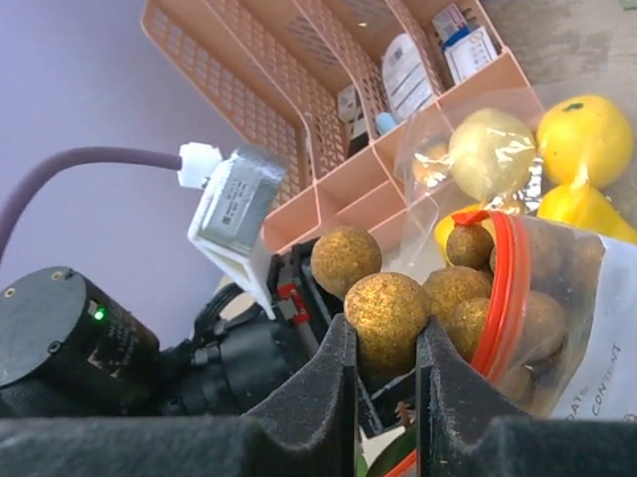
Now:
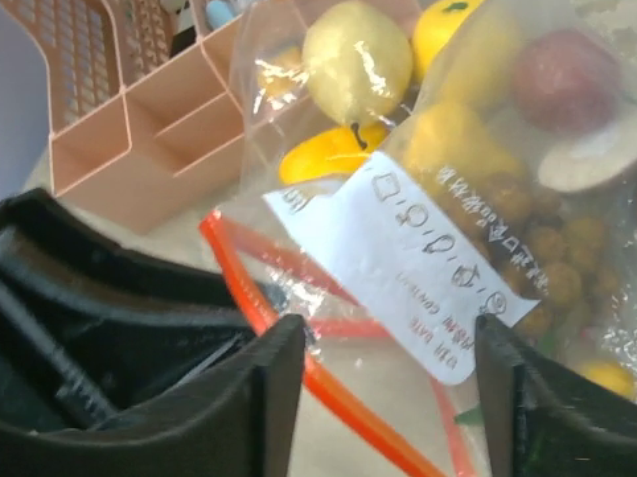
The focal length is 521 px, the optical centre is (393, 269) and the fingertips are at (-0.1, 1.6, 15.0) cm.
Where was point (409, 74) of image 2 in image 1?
[532, 160]
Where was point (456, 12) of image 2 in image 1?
[574, 110]
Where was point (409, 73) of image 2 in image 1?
[532, 159]
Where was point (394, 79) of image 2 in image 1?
[520, 164]
